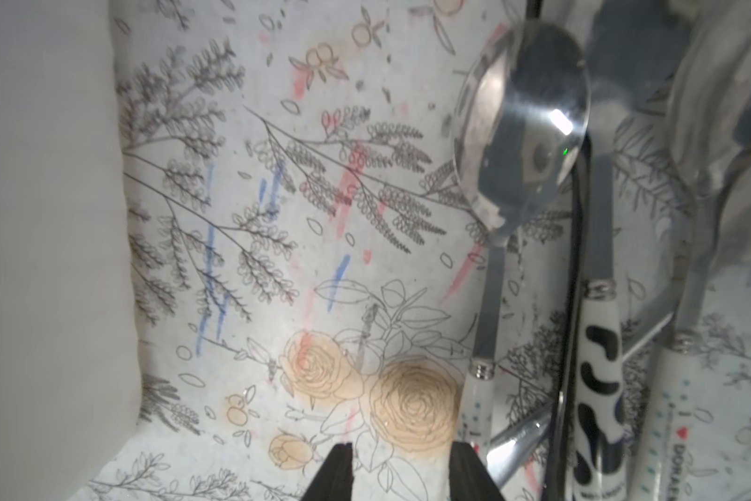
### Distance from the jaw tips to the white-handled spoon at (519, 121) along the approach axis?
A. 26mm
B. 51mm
A

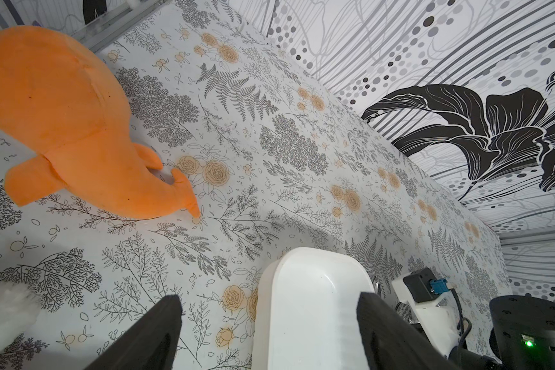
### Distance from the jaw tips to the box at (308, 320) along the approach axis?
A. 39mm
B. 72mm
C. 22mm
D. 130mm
D

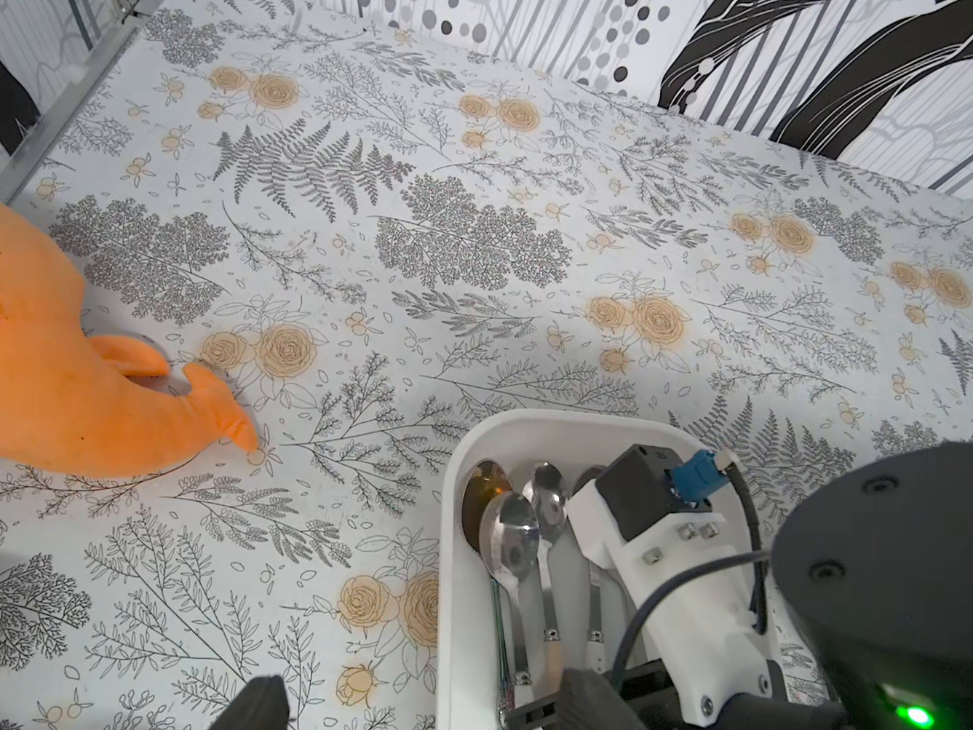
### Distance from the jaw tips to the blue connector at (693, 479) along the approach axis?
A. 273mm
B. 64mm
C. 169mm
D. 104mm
D

